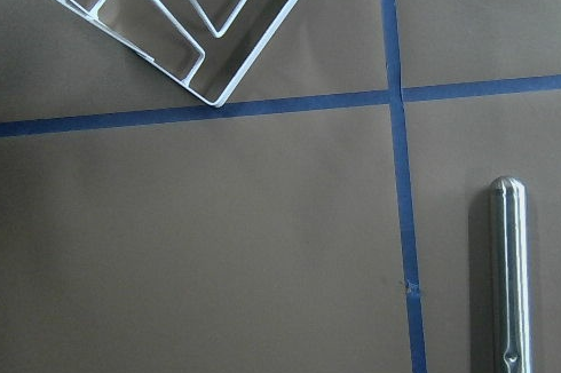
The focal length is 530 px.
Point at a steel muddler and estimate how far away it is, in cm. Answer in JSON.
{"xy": [512, 315], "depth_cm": 34.8}
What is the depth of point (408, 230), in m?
0.37
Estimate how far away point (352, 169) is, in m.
0.36
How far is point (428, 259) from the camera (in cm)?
36.6
